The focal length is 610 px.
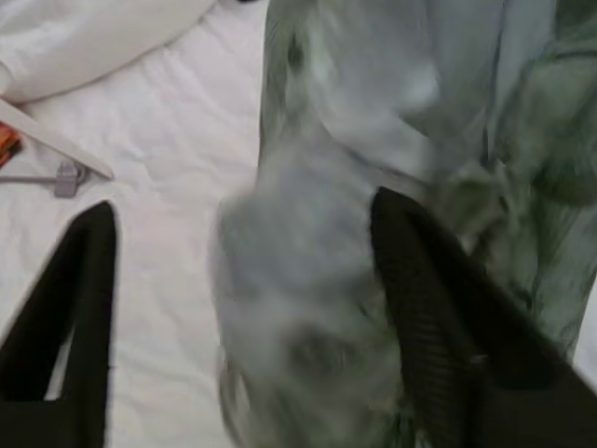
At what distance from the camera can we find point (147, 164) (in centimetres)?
77.5

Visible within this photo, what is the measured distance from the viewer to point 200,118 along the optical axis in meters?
0.830

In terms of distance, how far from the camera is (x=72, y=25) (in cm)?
82.0

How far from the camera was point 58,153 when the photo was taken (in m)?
0.793

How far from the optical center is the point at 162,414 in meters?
0.540

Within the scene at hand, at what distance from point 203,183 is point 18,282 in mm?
255

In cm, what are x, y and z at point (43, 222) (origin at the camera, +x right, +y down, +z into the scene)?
(-32.4, -0.3, 71.7)

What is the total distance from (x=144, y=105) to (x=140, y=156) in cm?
10.9

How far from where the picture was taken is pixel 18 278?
0.659 m

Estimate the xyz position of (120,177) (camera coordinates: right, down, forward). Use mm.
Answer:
(-235, -62, 763)

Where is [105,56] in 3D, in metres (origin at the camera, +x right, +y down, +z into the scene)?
(-0.292, -0.255, 0.875)

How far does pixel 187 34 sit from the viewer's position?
96.8 centimetres

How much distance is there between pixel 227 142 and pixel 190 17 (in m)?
0.286

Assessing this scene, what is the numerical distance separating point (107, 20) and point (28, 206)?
0.304 metres

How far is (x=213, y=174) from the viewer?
0.756 m

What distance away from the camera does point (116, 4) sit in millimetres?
845
